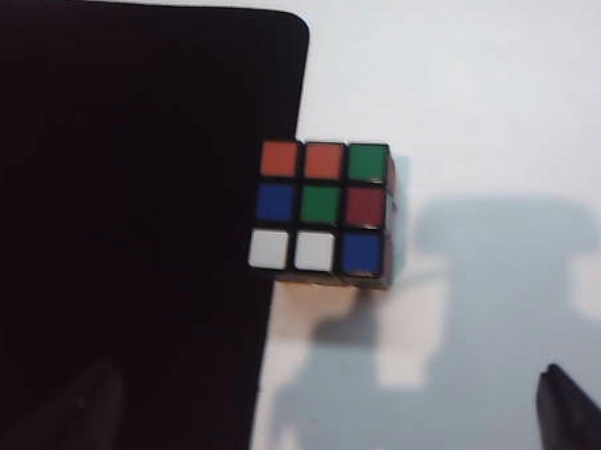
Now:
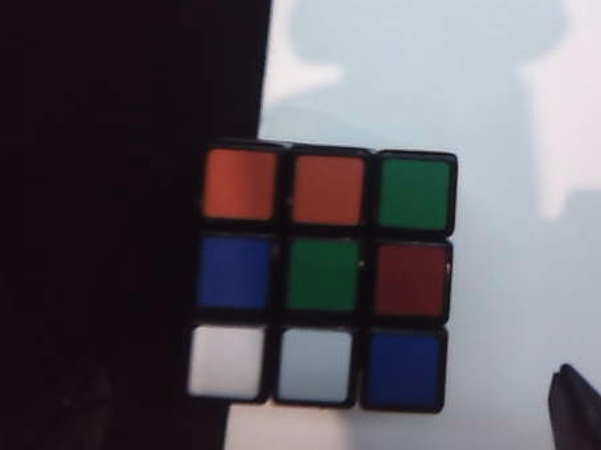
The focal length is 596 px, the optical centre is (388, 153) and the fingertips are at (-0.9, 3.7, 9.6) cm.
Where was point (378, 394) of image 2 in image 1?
[347, 267]
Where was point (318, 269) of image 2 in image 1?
[317, 201]
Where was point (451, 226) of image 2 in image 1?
[386, 181]
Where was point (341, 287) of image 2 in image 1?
[328, 210]
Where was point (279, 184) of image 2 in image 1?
[298, 159]
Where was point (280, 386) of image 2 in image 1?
[296, 262]
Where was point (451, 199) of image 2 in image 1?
[385, 166]
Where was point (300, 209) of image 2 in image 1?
[308, 171]
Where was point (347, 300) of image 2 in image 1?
[332, 217]
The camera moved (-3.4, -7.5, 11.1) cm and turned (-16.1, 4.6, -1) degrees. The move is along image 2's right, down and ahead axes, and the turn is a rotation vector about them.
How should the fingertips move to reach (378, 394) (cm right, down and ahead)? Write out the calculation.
Same point in image 1: (347, 267)
Lens distortion: small
With the camera's turn undone = (347, 267) rotated by (16.1, -4.6, 1) degrees = (299, 97)
Shift in y = 97 - 394 = -297 px
Pixels from centre = 97 - 153 = -56 px
Depth = (focal length * move down - pixels from centre * move ahead) / shift = (596 * (-7.5) - (-56) * 11.1) / (-297) = (-4470 - (-621.6)) / (-297) = -3848.4 / (-297) = 13.0 cm
Right of the camera = (x - centre x) * depth / focal length = (378 - 388) * 13.0 / 596 = -0.2 cm
Down from the camera = (y - centre y) * depth / focal length = (394 - 153) * 13.0 / 596 = 5.3 cm
Offset = (right, down, depth) - fingertips = (-0.2, 5.3, 13.0) - (-0.9, 3.7, 9.6) = (0.7, 1.6, 3.4) cm
Would closing now pinch that exact spot? no
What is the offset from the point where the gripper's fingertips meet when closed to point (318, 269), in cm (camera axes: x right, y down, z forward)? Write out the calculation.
Same point in image 1: (317, 201)
Lens distortion: small
With the camera's turn undone = (317, 201) rotated by (16.1, -4.6, 1) degrees = (267, 29)
Shift in y = 29 - 269 = -240 px
Pixels from centre = 29 - 153 = -124 px
Depth = (focal length * move down - pixels from centre * move ahead) / shift = (596 * (-7.5) - (-124) * 11.1) / (-240) = (-4470 - (-1376.4)) / (-240) = -3093.6 / (-240) = 12.9 cm
Right of the camera = (x - centre x) * depth / focal length = (318 - 388) * 12.9 / 596 = -1.5 cm
Down from the camera = (y - centre y) * depth / focal length = (269 - 153) * 12.9 / 596 = 2.5 cm
Offset = (right, down, depth) - fingertips = (-1.5, 2.5, 12.9) - (-0.9, 3.7, 9.6) = (-0.6, -1.2, 3.3) cm
Would closing now pinch that exact spot? no
